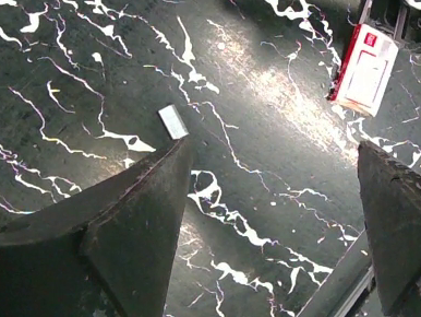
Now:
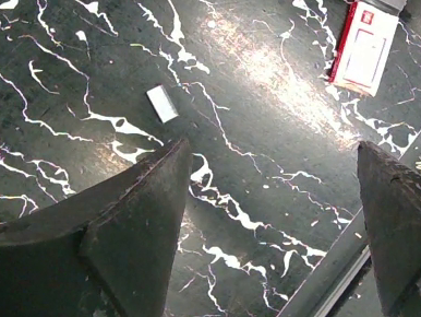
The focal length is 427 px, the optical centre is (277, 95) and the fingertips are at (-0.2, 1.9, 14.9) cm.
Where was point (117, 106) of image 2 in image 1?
[130, 125]
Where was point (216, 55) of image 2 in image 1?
[225, 75]
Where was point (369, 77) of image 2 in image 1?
[370, 97]
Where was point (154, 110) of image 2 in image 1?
[165, 129]
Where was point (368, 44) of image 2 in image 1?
[370, 65]
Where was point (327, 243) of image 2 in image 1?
[333, 260]
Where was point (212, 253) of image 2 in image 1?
[220, 268]
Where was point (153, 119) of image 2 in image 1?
[164, 137]
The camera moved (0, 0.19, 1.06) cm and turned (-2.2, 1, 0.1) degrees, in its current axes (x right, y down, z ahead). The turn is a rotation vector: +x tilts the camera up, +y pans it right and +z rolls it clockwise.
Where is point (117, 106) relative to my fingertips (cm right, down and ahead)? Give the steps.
Same point in image 1: (130, 125)
Lens distortion: small
Without the rotation = (130, 125) rotated by (2.2, -1, -0.1) degrees = (122, 109)
Parallax in x = 122 - 117 = 5 px, too small to triangulate
Depth ~ 30.3 cm
Right of the camera = (x - centre x) * depth / focal length = (117 - 277) * 30.3 / 427 = -11.4 cm
Down from the camera = (y - centre y) * depth / focal length = (106 - 95) * 30.3 / 427 = 0.8 cm
From the fingertips = (right, down, depth) - fingertips = (-11.4, 0.8, 30.3) - (-0.2, 1.9, 14.9) = (-11.2, -1.1, 15.4) cm
Between the fingers? no
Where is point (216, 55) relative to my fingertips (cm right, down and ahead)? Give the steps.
Same point in image 1: (225, 75)
Lens distortion: small
Without the rotation = (225, 75) rotated by (2.2, -1, -0.1) degrees = (217, 59)
Parallax in y = 59 - 55 = 4 px, too small to triangulate
Depth ~ 31.9 cm
Right of the camera = (x - centre x) * depth / focal length = (216 - 277) * 31.9 / 427 = -4.6 cm
Down from the camera = (y - centre y) * depth / focal length = (55 - 95) * 31.9 / 427 = -3.0 cm
From the fingertips = (right, down, depth) - fingertips = (-4.6, -3.0, 31.9) - (-0.2, 1.9, 14.9) = (-4.4, -4.9, 17.0) cm
Between the fingers? no
